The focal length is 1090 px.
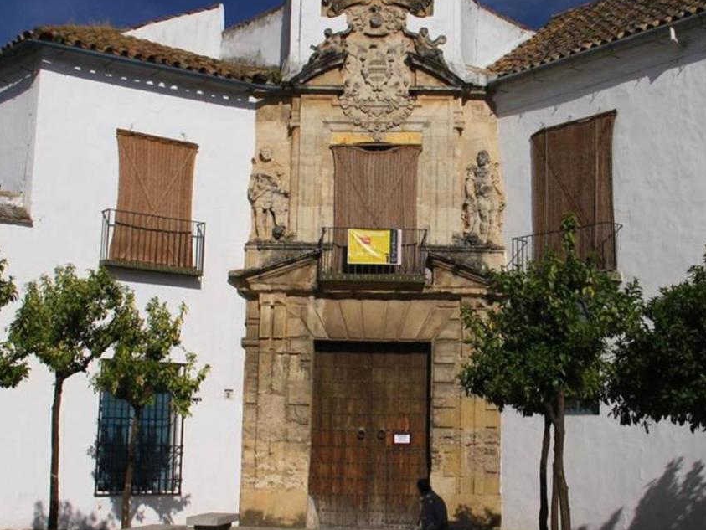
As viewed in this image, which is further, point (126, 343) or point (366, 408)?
point (366, 408)

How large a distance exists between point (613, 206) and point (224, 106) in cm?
617

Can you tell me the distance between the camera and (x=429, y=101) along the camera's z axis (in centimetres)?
1693

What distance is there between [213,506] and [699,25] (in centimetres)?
953

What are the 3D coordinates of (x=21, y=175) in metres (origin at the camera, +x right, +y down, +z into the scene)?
(-4.62, -1.25, 15.33)

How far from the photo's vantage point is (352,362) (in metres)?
16.4

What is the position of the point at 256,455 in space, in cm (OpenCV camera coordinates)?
(-141, 279, 1606)

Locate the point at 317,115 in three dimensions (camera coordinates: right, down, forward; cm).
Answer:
(-55, -233, 1702)

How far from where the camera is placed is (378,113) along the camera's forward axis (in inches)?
667

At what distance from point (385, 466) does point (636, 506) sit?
365cm

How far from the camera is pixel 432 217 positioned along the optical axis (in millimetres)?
16647

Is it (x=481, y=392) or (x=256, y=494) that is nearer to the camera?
(x=481, y=392)

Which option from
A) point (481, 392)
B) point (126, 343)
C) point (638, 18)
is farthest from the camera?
point (638, 18)

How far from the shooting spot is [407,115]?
1691cm

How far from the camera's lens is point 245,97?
678 inches

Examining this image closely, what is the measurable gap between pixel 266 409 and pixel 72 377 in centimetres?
287

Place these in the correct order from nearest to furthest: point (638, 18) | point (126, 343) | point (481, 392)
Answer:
point (481, 392) → point (126, 343) → point (638, 18)

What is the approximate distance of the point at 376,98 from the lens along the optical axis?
55.6ft

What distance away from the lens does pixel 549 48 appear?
1683 cm

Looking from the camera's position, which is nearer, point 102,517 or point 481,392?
point 481,392

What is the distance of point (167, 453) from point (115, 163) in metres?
4.25

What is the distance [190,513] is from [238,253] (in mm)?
3933

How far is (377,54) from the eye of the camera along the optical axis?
55.8 feet
